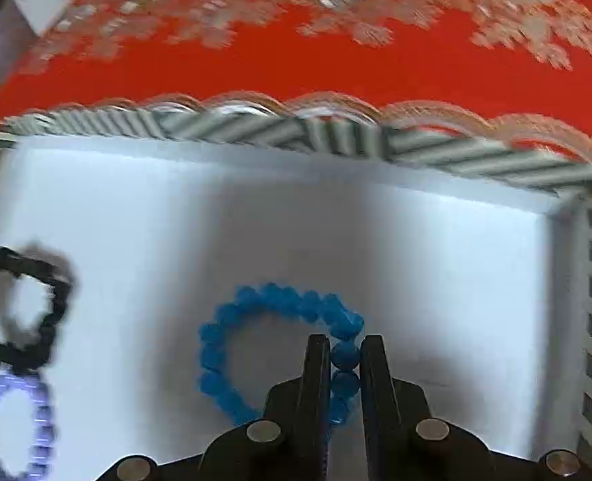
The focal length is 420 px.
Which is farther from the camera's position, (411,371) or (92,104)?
(92,104)

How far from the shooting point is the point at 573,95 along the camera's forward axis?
0.169 meters

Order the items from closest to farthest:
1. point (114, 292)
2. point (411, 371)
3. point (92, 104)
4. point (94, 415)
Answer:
point (411, 371) → point (94, 415) → point (114, 292) → point (92, 104)

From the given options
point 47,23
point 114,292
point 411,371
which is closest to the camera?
point 411,371

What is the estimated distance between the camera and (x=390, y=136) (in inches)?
5.45

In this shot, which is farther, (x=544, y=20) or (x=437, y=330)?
(x=544, y=20)

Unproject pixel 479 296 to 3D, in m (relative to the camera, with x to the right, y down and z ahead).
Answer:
(0.065, 0.020, 0.138)

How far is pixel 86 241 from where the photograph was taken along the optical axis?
0.642 feet

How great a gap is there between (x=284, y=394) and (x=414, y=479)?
1.48 inches

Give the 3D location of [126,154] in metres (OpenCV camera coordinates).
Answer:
(-0.093, -0.046, 0.212)

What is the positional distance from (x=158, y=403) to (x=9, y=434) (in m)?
0.098

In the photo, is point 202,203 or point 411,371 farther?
point 202,203

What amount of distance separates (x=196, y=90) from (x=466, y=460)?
228 millimetres

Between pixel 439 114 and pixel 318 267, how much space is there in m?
0.093

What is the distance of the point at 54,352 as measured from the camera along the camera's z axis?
0.172 m

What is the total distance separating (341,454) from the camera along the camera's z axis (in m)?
0.126

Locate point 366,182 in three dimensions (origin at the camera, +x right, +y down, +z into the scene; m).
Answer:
(0.028, -0.023, 0.167)

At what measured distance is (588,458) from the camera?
8.3cm

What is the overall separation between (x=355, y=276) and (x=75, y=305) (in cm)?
13.2

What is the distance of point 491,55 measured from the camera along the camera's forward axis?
192mm

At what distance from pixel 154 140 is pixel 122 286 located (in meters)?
0.070

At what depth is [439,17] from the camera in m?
0.214

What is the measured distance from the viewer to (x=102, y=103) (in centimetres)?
25.3
